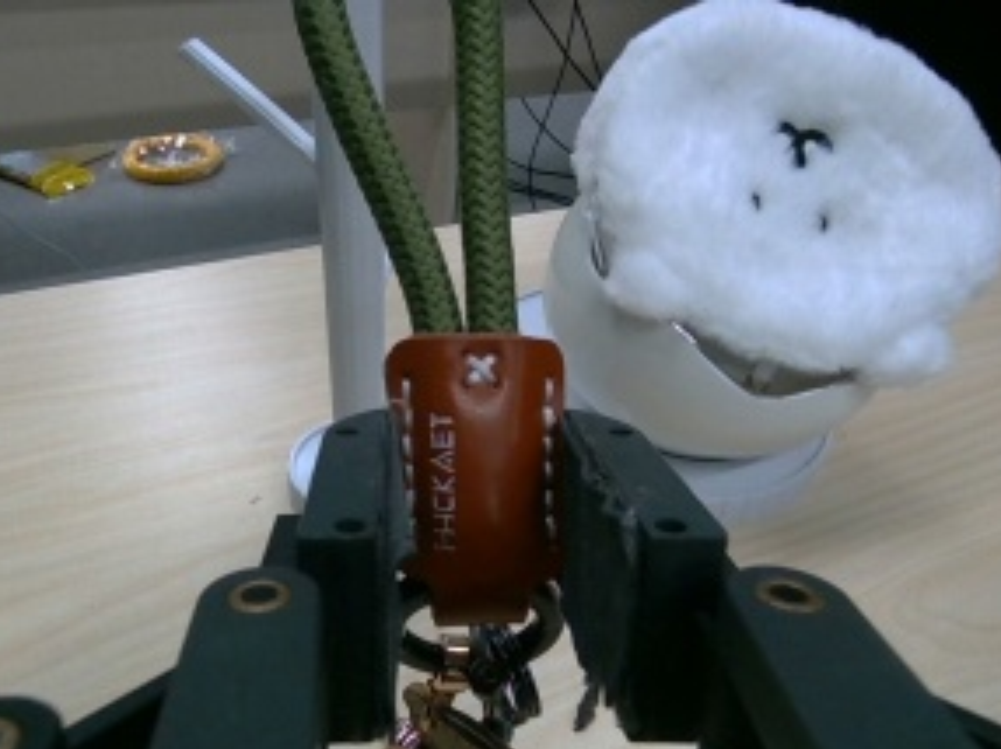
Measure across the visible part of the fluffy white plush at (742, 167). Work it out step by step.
Actual span ~ 14.9 cm
Edge pixels: (590, 111), (1000, 264)
Apparent span = sqrt((1000 - 590)**2 + (264 - 111)**2) = 438 px
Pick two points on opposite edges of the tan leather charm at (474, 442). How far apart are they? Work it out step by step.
Actual span ~ 3.6 cm
Edge pixels: (474, 334), (474, 621)
Apparent span = 621 - 334 = 287 px
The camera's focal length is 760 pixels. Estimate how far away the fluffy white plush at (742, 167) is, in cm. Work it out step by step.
Depth = focal length * actual span / apparent span = 760 * 14.9 / 438 = 25.9 cm
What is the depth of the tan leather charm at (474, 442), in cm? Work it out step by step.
Depth = focal length * actual span / apparent span = 760 * 3.6 / 287 = 9.5 cm
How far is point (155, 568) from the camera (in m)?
0.280
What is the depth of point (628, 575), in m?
0.075
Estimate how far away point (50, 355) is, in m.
0.380
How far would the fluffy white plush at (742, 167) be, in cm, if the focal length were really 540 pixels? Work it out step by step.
Depth = focal length * actual span / apparent span = 540 * 14.9 / 438 = 18.4 cm
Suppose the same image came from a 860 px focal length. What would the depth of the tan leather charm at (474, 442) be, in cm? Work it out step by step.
Depth = focal length * actual span / apparent span = 860 * 3.6 / 287 = 10.8 cm
